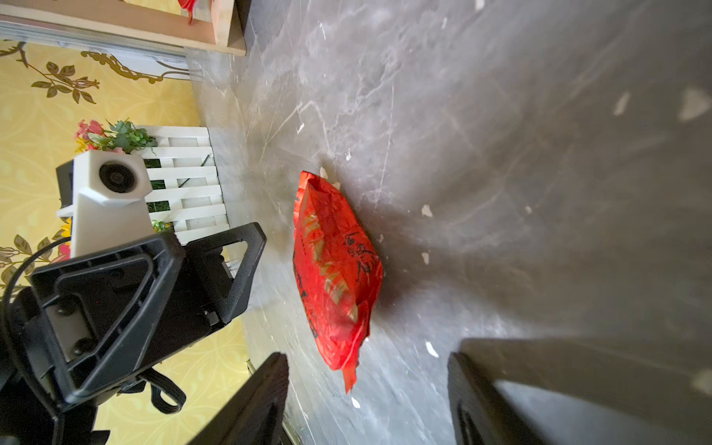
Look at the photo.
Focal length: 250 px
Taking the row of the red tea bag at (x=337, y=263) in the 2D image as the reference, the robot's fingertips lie below it.
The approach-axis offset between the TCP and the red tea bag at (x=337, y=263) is 30 mm.
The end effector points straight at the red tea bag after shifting 12 mm left and 23 mm up.
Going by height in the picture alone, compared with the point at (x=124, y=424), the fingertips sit higher.
